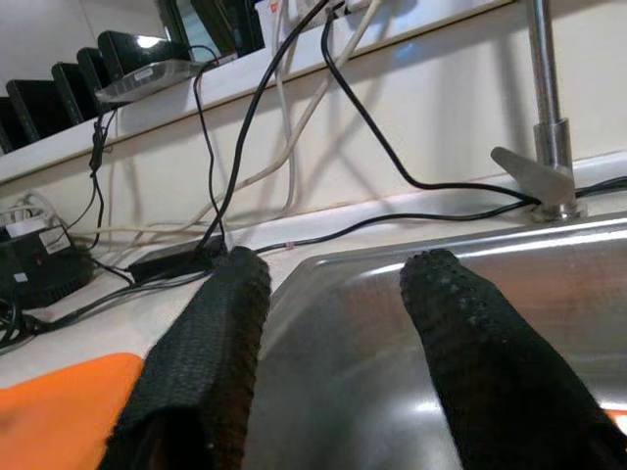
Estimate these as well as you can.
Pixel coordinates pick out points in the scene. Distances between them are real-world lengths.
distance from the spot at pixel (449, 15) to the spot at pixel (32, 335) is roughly 60.6 cm
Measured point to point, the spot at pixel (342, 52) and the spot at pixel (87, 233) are 52.8 cm apart.
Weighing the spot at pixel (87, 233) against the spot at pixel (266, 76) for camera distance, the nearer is the spot at pixel (266, 76).
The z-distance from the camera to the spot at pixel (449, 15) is 36.9 cm.
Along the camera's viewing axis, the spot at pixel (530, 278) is 33.9 cm out.
